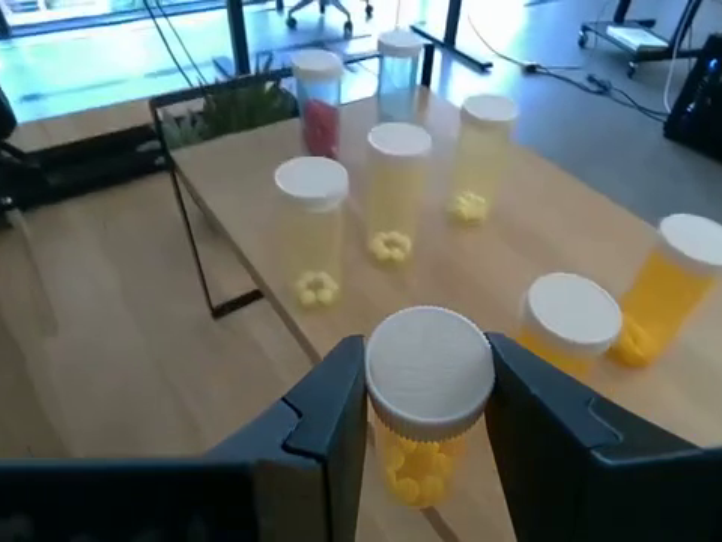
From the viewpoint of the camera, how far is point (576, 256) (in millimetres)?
240

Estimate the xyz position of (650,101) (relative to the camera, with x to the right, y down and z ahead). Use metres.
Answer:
(1.682, -0.983, 2.740)

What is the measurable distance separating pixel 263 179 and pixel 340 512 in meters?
0.232

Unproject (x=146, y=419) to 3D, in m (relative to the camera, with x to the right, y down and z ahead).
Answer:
(-0.143, 0.099, 0.331)

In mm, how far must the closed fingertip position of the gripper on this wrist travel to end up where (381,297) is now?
110

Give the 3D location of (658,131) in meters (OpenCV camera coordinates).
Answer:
(1.568, -0.734, 2.488)

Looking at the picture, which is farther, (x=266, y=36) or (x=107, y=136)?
(x=266, y=36)

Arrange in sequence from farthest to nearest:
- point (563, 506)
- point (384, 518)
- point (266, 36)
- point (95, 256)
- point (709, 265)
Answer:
point (266, 36), point (95, 256), point (384, 518), point (709, 265), point (563, 506)

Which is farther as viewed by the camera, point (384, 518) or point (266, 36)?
point (266, 36)

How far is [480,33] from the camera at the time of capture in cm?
337.8

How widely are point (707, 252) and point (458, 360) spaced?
0.364 ft

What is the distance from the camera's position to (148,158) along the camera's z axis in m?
0.533

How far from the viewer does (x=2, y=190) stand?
1.503ft

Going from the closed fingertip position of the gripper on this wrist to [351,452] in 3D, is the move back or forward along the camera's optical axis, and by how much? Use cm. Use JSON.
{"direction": "back", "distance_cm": 3.1}

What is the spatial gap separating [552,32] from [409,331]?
13.181 ft

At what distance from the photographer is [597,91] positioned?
2.817 meters

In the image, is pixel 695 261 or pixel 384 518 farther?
pixel 384 518

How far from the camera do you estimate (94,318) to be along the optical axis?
1.283 feet

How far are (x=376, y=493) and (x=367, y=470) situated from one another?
1.5 centimetres

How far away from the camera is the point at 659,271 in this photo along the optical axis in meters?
0.162

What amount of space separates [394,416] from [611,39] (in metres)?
3.793

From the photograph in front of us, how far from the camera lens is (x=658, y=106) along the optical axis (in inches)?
106.17

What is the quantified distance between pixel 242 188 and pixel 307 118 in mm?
53

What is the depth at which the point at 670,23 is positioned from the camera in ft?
10.696

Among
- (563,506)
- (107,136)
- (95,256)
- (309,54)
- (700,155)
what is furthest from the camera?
(700,155)

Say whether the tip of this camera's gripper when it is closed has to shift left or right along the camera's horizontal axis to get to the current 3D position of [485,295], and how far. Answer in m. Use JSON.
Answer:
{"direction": "right", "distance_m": 0.042}

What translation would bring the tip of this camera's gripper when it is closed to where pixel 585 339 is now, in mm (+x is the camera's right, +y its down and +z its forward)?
(44, 0, 18)
